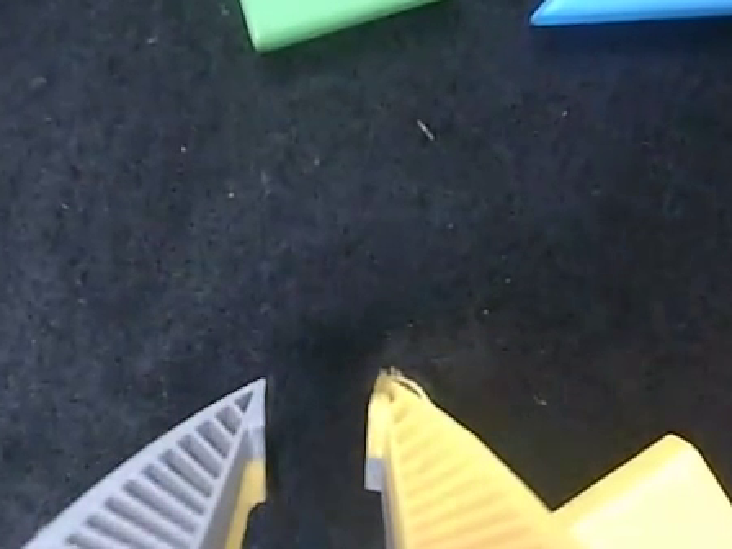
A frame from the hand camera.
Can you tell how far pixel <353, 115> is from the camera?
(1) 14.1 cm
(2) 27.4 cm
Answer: (1) 14.1 cm
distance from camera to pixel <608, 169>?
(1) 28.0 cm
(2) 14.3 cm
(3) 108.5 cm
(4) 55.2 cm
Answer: (2) 14.3 cm
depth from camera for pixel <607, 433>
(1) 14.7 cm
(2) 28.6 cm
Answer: (1) 14.7 cm
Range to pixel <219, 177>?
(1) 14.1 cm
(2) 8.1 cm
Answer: (1) 14.1 cm
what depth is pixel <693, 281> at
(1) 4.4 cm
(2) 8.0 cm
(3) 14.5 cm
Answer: (3) 14.5 cm
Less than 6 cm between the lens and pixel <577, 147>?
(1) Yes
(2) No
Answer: (2) No
